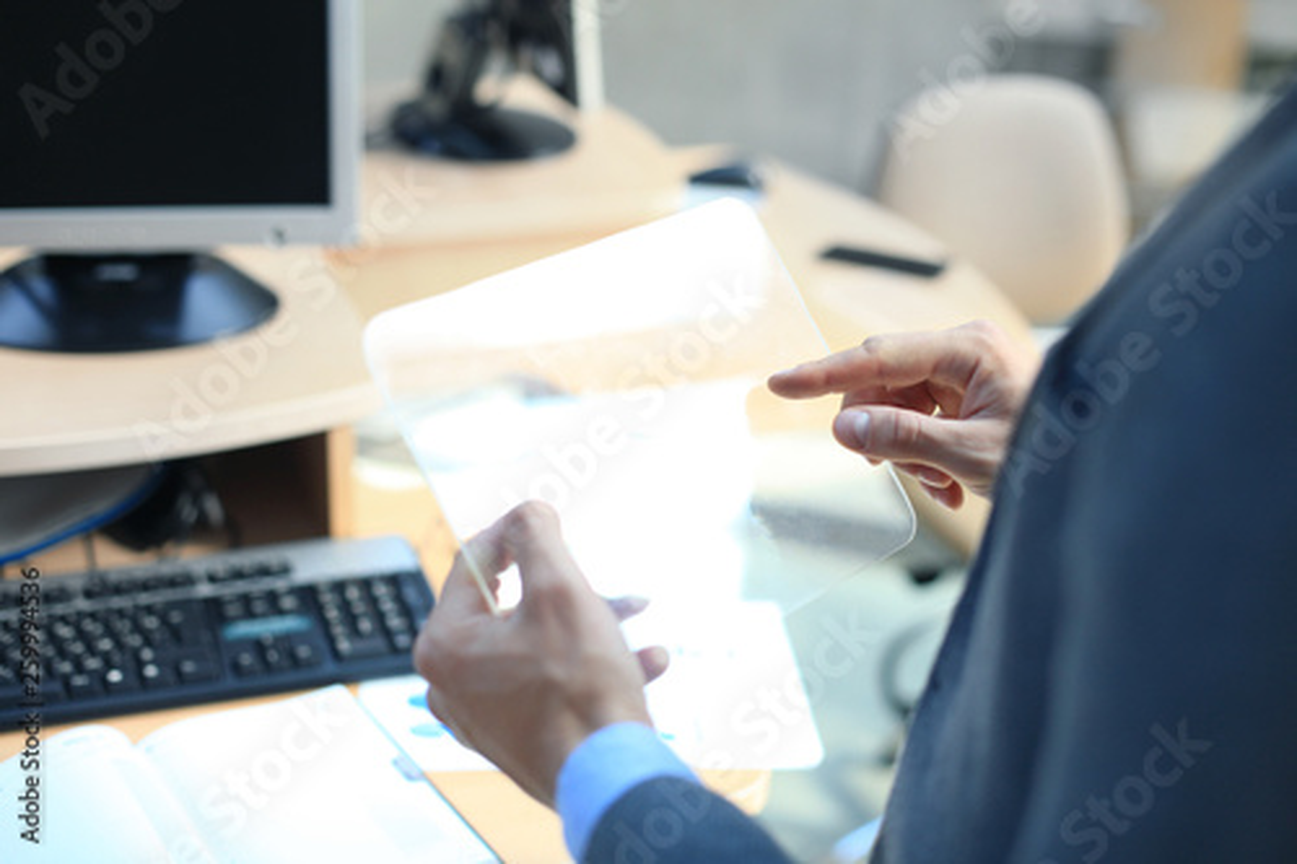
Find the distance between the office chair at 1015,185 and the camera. 367 cm
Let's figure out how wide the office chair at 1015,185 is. 48 cm
